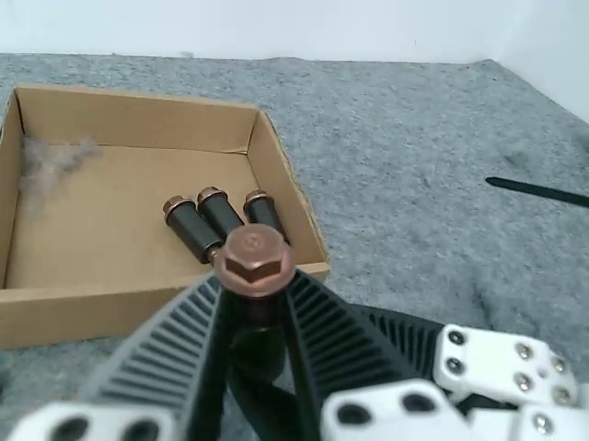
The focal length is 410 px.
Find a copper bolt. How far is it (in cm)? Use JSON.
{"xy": [250, 260], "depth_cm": 11.6}
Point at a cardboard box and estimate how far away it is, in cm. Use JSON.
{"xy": [139, 120], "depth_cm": 31.6}
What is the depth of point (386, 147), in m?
0.430
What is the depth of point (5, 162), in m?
0.254
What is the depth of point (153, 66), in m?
0.431
